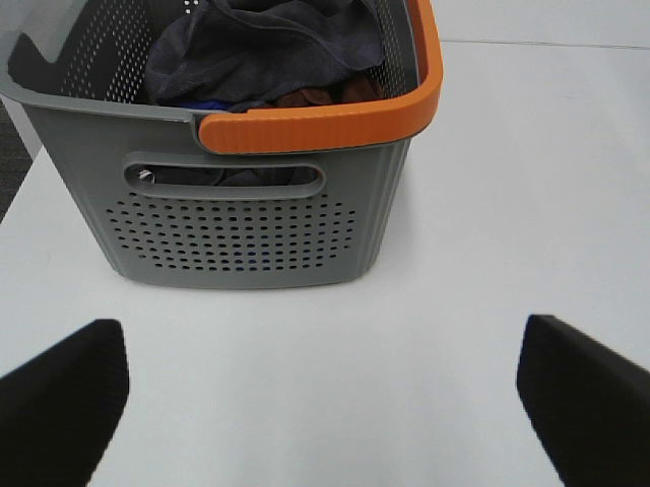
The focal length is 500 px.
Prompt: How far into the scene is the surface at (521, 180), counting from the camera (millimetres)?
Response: ~517 millimetres.

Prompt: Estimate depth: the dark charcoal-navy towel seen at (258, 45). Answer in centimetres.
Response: ~42.1 centimetres.

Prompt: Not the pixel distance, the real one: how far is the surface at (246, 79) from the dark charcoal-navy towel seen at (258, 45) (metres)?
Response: ~0.031 metres.

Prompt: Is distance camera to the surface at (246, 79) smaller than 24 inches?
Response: Yes.

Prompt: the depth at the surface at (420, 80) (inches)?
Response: ~12.2 inches.

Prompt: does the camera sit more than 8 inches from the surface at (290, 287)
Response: Yes.

